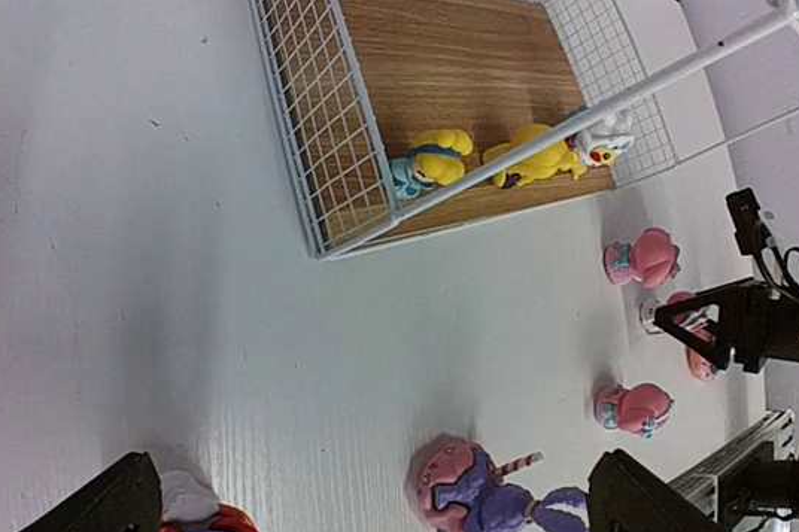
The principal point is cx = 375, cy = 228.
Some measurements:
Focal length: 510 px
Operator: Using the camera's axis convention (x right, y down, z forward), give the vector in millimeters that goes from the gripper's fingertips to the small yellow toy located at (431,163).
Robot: [28, -86, 163]
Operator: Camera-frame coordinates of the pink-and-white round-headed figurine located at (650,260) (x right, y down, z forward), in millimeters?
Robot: [223, 26, 371]
